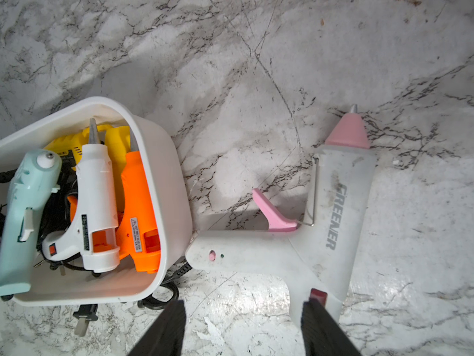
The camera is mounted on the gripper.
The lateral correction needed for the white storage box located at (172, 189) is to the left.
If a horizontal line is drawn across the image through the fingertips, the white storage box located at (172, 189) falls above it.
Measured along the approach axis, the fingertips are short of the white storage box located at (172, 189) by 4 inches.
